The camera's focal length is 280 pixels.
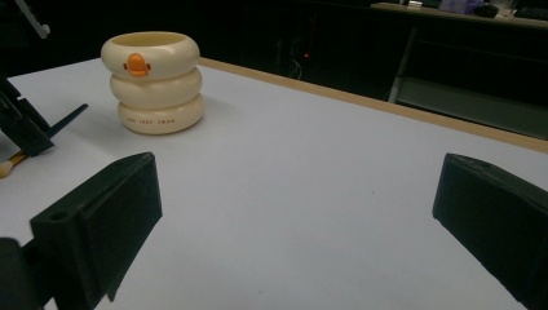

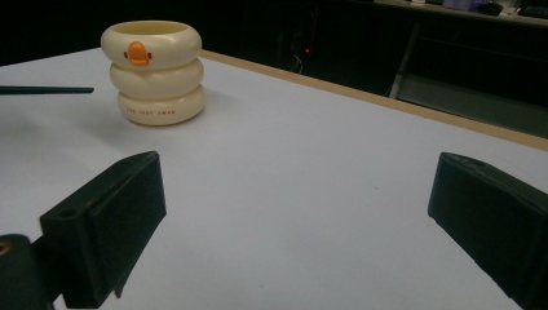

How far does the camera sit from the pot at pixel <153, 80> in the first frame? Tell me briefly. 29.0 centimeters from the camera.
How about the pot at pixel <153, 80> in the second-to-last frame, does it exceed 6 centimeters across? yep
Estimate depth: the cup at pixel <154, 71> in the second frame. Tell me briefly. The depth is 28.5 centimeters.
